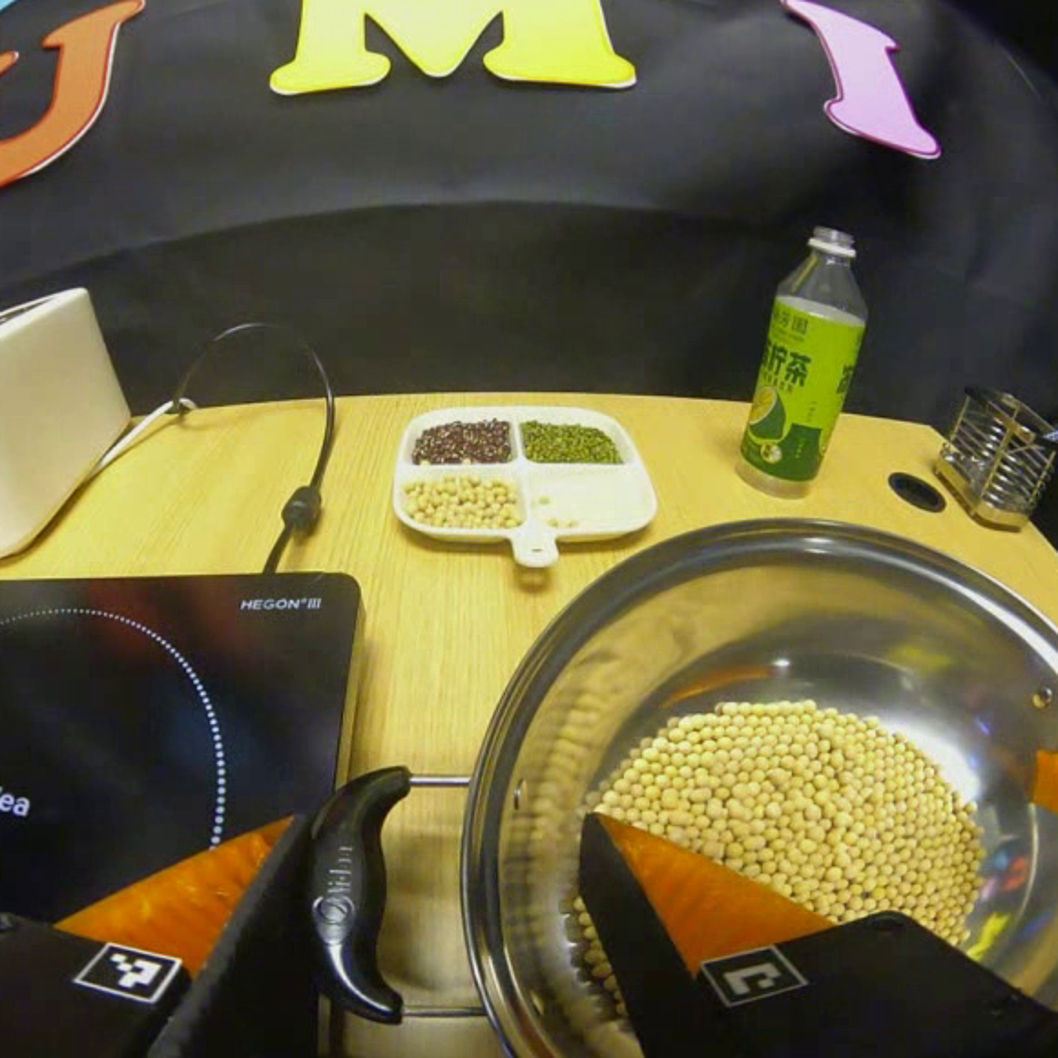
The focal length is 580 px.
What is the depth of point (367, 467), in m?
0.37
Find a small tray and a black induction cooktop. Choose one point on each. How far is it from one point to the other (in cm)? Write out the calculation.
Small tray: pixel (586, 500), depth: about 32.0 cm
Black induction cooktop: pixel (92, 725), depth: about 16.9 cm
Gap across the image: about 22.7 cm
Depth gap = 32.0 - 16.9 = 15.1 cm
Total distance = sqrt(gap across the image^2 + depth gap^2) = sqrt(22.7^2 + 15.1^2) = 27.3 cm
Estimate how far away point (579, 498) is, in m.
0.32
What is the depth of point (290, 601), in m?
0.22
